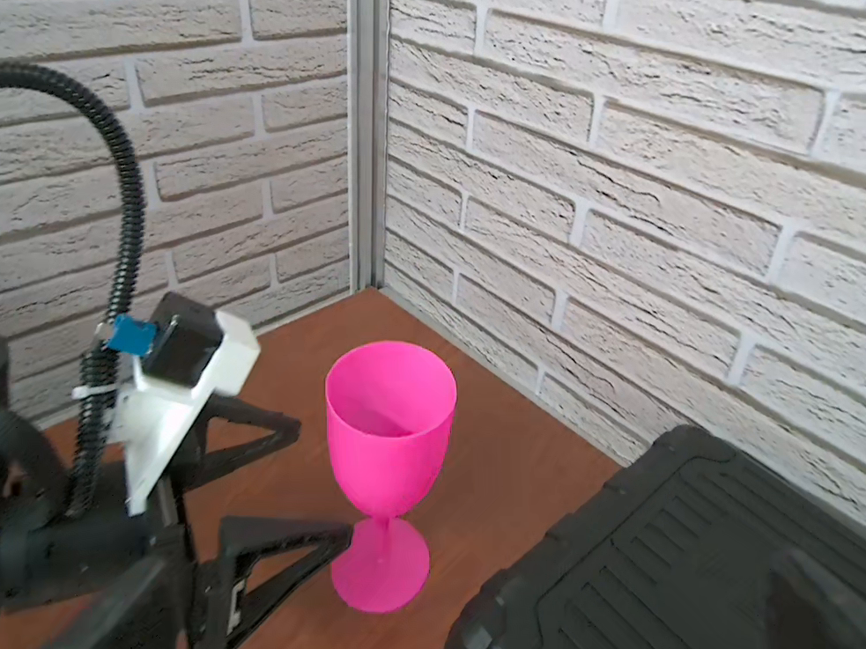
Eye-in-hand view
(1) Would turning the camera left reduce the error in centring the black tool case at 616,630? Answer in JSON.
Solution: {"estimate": "no"}
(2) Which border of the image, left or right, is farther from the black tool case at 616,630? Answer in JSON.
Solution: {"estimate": "left"}
